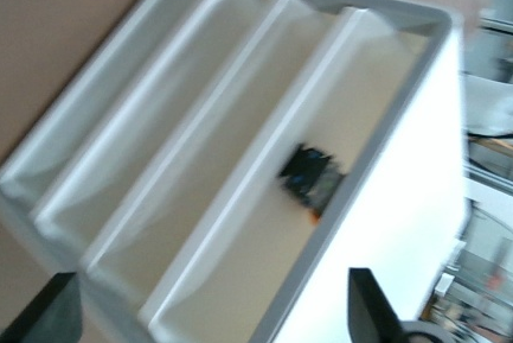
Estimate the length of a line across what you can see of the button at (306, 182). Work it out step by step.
Real span ≈ 3.9 cm
Edge pixels: (296, 199), (326, 153)
Span in the image = √((326 - 296)² + (199 - 153)²) = 55 px
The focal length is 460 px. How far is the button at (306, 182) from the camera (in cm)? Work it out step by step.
Depth = focal length · real span / span in the image = 460 · 3.9 / 55 = 32.6 cm
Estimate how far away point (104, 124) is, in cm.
36.8
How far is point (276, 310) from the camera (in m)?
0.237
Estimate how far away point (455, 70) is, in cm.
32.8
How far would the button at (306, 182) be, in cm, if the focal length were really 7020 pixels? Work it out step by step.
Depth = focal length · real span / span in the image = 7020 · 3.9 / 55 = 497.8 cm
